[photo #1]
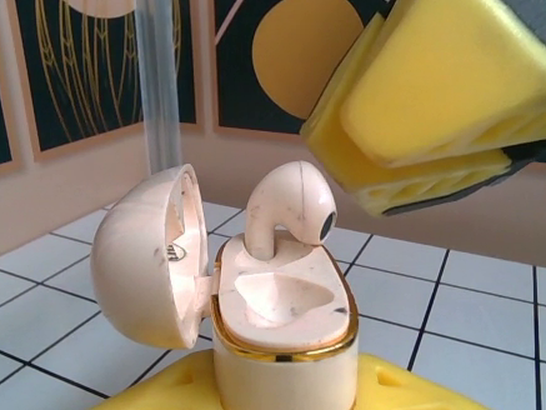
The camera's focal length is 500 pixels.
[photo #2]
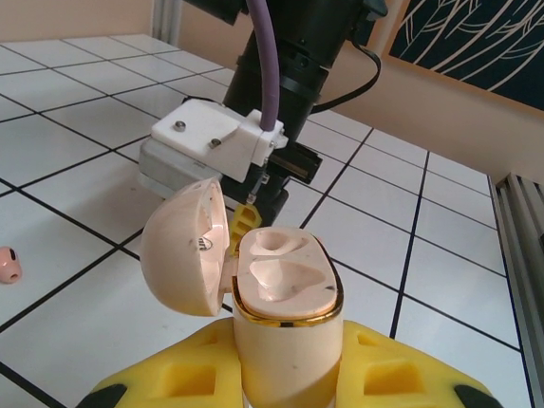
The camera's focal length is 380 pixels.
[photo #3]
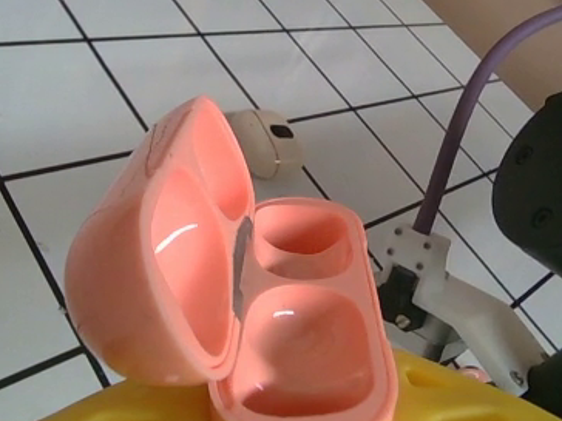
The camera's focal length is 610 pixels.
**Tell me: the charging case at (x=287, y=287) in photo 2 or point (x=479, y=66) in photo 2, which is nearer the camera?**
the charging case at (x=287, y=287) in photo 2

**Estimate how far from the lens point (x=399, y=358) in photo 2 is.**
7.0 centimetres

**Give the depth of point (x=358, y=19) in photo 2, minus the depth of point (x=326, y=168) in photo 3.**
-21.3 centimetres

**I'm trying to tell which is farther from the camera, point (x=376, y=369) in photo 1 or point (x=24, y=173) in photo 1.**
point (x=24, y=173) in photo 1

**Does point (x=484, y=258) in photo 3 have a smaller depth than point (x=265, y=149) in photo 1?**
yes

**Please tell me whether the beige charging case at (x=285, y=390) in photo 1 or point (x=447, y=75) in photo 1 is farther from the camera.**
point (x=447, y=75) in photo 1

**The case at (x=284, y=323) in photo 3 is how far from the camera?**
8.1 centimetres

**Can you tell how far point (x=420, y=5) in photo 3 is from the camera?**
74.7 centimetres

